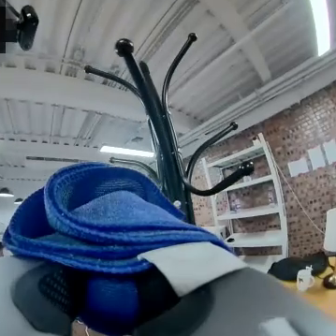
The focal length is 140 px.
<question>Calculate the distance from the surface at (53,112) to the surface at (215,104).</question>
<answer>My estimate is 281.4 cm.</answer>
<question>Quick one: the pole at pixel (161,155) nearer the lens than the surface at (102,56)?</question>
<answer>Yes</answer>
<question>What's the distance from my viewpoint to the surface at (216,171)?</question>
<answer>Depth: 277.0 cm.</answer>
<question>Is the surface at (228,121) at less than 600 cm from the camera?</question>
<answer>Yes</answer>
